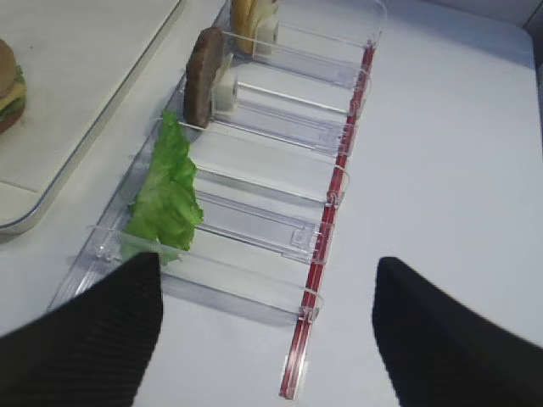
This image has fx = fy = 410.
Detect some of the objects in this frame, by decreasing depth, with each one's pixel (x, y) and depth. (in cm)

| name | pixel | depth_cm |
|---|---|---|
| white tray | [78, 59] | 43.9 |
| brown burger patty | [14, 116] | 38.2 |
| hamburger | [13, 86] | 35.9 |
| brown burger patty | [205, 59] | 33.0 |
| green lettuce leaf | [165, 210] | 29.1 |

